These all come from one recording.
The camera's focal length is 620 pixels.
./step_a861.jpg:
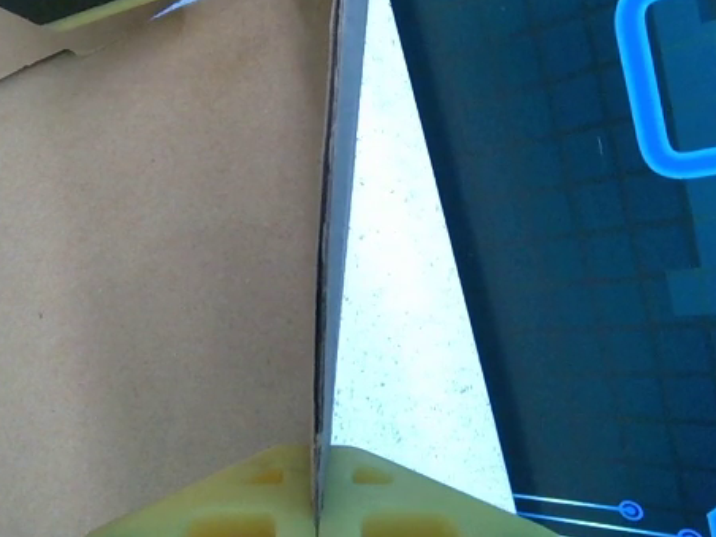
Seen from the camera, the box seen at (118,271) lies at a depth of 174 mm.
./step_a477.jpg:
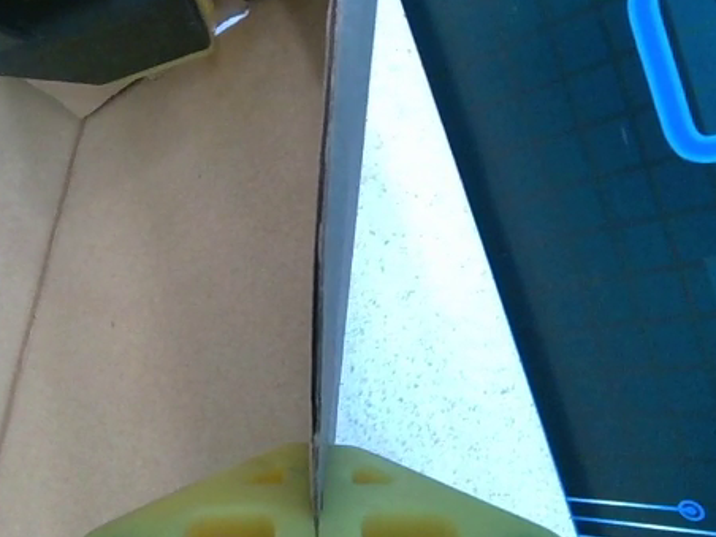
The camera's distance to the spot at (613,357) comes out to 496 mm.
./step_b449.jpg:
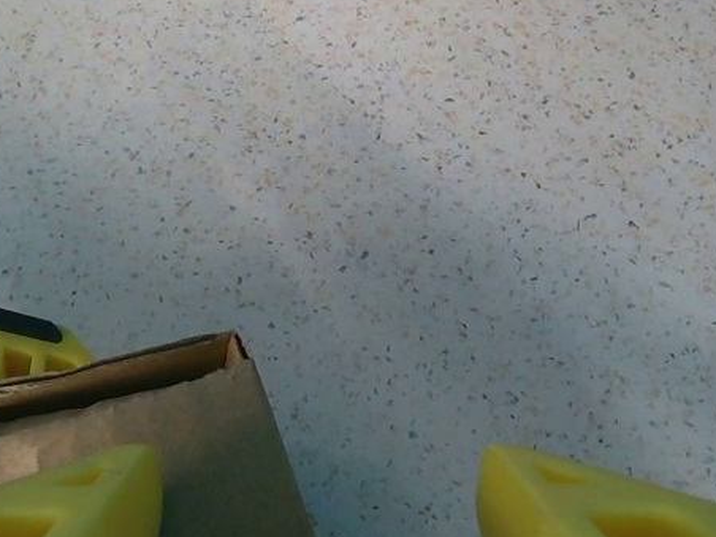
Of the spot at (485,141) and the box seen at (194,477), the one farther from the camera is the spot at (485,141).
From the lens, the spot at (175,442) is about 101 mm away.
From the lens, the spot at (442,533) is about 244 mm away.
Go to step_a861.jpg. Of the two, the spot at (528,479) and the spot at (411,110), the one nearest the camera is the spot at (411,110).
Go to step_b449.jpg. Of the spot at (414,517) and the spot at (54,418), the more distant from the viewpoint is the spot at (414,517).
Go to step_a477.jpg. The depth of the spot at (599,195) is 461 mm.
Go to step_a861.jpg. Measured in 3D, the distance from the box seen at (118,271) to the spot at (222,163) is 46 mm.
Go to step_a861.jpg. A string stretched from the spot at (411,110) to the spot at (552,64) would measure 103 mm.
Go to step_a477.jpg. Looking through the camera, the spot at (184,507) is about 71 mm away.
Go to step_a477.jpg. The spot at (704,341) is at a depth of 454 mm.
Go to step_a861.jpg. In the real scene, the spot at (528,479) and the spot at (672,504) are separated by 111 mm, point to point.
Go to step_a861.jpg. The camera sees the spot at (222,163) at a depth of 161 mm.
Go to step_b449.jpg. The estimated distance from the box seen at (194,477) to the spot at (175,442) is 6 mm.
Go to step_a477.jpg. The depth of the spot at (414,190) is 445 mm.
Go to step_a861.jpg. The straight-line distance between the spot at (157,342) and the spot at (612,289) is 388 mm.
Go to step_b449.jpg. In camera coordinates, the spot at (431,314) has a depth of 272 mm.
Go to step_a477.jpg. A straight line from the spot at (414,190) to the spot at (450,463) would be 188 mm long.
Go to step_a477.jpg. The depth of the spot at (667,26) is 402 mm.
